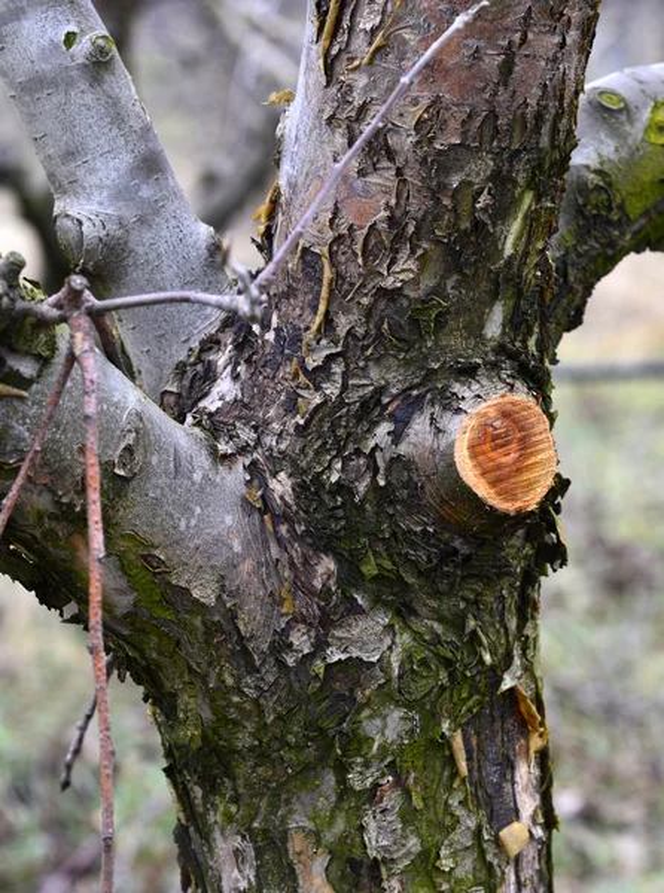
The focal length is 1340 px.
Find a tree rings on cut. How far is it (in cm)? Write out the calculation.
Pixel: (506, 454)
Opposite edges: (496, 398), (518, 512)
Span in the image = sqrt((518 - 496)**2 + (512 - 398)**2) = 116 px
True span ~ 4.7 cm
Distance = focal length * true span / span in the image = 1340 * 4.7 / 116 = 54.3 cm
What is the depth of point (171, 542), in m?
0.529
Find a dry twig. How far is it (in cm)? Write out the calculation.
Pixel: (81, 733)
Opposite edges: (60, 789), (112, 655)
Span in the image = sqrt((112 - 60)**2 + (789 - 655)**2) = 144 px
True span ~ 6.7 cm
Distance = focal length * true span / span in the image = 1340 * 6.7 / 144 = 62.3 cm
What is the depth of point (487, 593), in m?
0.574
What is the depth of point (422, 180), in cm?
53.7
